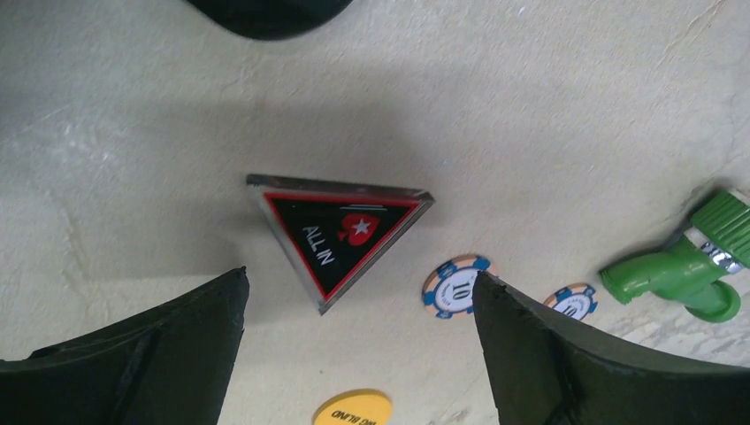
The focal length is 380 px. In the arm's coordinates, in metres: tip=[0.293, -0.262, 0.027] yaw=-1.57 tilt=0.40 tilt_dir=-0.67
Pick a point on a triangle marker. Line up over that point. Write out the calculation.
Triangle marker: pixel (337, 221)
Where the gripper would land: (354, 261)
Error right in the picture ≈ -0.006 m
Error up in the picture ≈ 0.021 m
Picture right, in the arm's axes = (cos(yaw), sin(yaw)) = (cos(-1.57), sin(-1.57)) = (0.001, -1.000)
Picture up, in the arm's axes = (-sin(yaw), cos(yaw)) = (1.000, 0.001)
Move = error right × picture right + error up × picture up = -0.006 × (0.001, -1.000) + 0.021 × (1.000, 0.001) = (0.021, 0.006) m
Target = tip + move = (0.293, -0.262) + (0.021, 0.006) = (0.314, -0.256) m
Distance to move = √(0.021² + 0.006²) = 0.022 m
Lined up already (within 0.02 m)? 0.022 ≥ 0.02, so no
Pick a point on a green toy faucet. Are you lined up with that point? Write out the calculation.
Green toy faucet: pixel (680, 272)
Where the gripper would land: (354, 261)
Error right in the picture ≈ 0.171 m
Error up in the picture ≈ -0.028 m
Picture right, in the arm's axes = (cos(yaw), sin(yaw)) = (cos(-1.57), sin(-1.57)) = (0.001, -1.000)
Picture up, in the arm's axes = (-sin(yaw), cos(yaw)) = (1.000, 0.001)
Move = error right × picture right + error up × picture up = 0.171 × (0.001, -1.000) + (-0.028) × (1.000, 0.001) = (-0.028, -0.171) m
Target = tip + move = (0.293, -0.262) + (-0.028, -0.171) = (0.265, -0.433) m
Distance to move = √((-0.028)² + (-0.171)²) = 0.173 m
Lined up (within 0.02 m)? 0.173 ≥ 0.02, so no
